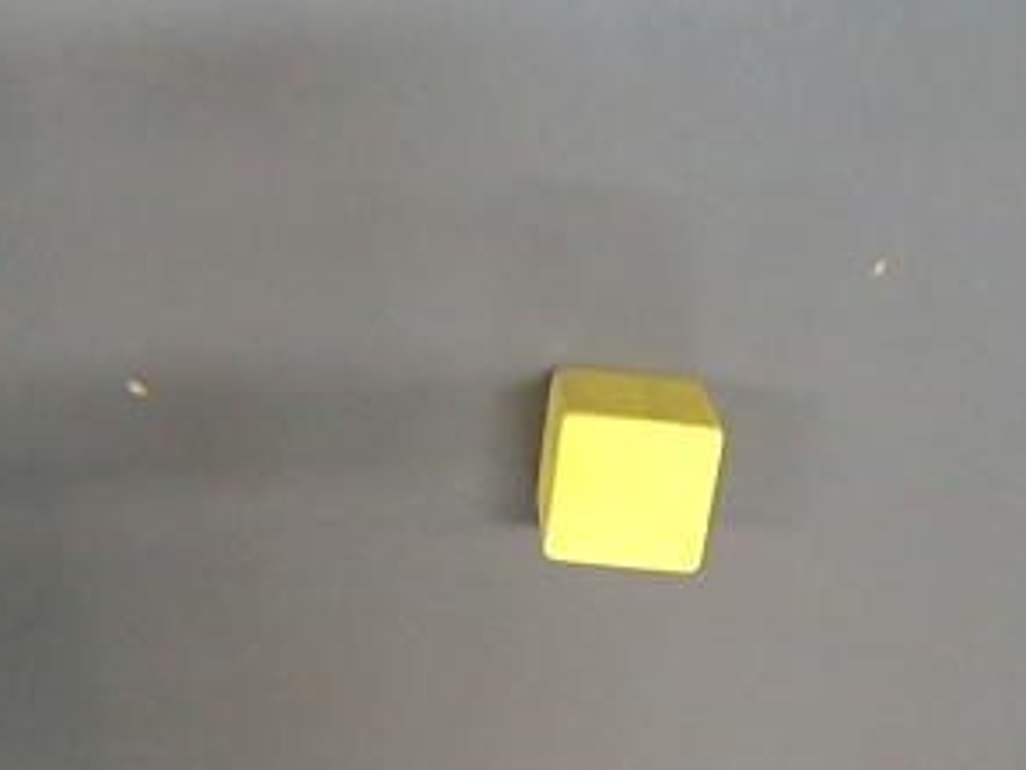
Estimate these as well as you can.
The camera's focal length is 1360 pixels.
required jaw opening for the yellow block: 0.053 m
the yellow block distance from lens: 0.418 m
